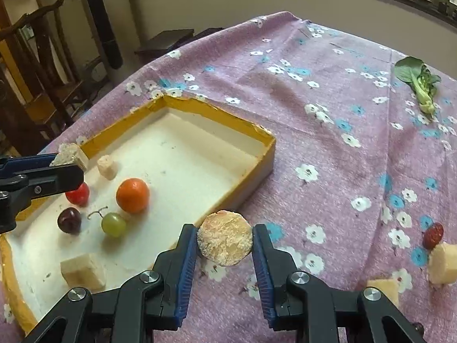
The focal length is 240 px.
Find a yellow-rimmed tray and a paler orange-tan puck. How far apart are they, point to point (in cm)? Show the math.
Yellow-rimmed tray: pixel (200, 159), depth: about 27.6 cm
Paler orange-tan puck: pixel (224, 236), depth: about 11.8 cm
Offset across the image: about 5.1 cm
Depth offset = 27.6 - 11.8 = 15.8 cm
Total distance = sqrt(offset across the image^2 + depth offset^2) = sqrt(5.1^2 + 15.8^2) = 16.6 cm
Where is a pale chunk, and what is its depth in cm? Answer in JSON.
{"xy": [80, 271], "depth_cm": 16.7}
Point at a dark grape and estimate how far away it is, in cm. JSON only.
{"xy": [69, 221], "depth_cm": 21.5}
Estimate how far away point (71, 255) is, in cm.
20.9
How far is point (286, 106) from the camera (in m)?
0.322
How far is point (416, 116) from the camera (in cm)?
28.9
